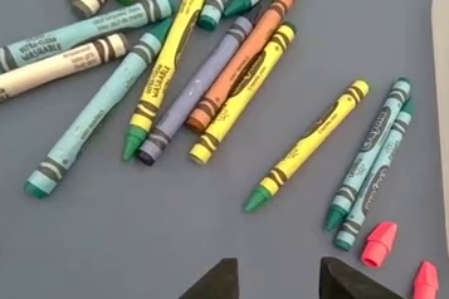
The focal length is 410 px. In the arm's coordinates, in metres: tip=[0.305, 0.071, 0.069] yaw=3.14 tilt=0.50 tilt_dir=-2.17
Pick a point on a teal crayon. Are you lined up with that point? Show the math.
Teal crayon: pixel (58, 162)
Spot straight below the gripper: (216, 260)
Error right in the picture ≈ -0.064 m
Error up in the picture ≈ 0.039 m
Picture right, in the arm's axes = (cos(yaw), sin(yaw)) = (cos(3.14), sin(3.14)) = (-1.000, 0.002)
Picture up, in the arm's axes = (-sin(yaw), cos(yaw)) = (-0.002, -1.000)
Move = error right * picture right + error up * picture up = -0.064 * (-1.000, 0.002) + 0.039 * (-0.002, -1.000) = (0.064, -0.039) m
Target = tip + move = (0.305, 0.071) + (0.064, -0.039) = (0.369, 0.032) m
Distance to move = sqrt(0.064^2 + (-0.039)^2) = 0.075 m
Lined up (within 0.02 m)? 0.075 >= 0.02, so no
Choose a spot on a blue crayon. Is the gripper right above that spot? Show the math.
Blue crayon: pixel (367, 194)
Spot straight below the gripper: (216, 260)
Error right in the picture ≈ 0.077 m
Error up in the picture ≈ 0.032 m
Picture right, in the arm's axes = (cos(yaw), sin(yaw)) = (cos(3.14), sin(3.14)) = (-1.000, 0.002)
Picture up, in the arm's axes = (-sin(yaw), cos(yaw)) = (-0.002, -1.000)
Move = error right * picture right + error up * picture up = 0.077 * (-1.000, 0.002) + 0.032 * (-0.002, -1.000) = (-0.077, -0.032) m
Target = tip + move = (0.305, 0.071) + (-0.077, -0.032) = (0.228, 0.039) m
Distance to move = sqrt((-0.077)^2 + (-0.032)^2) = 0.083 m
Lined up (within 0.02 m)? 0.083 >= 0.02, so no
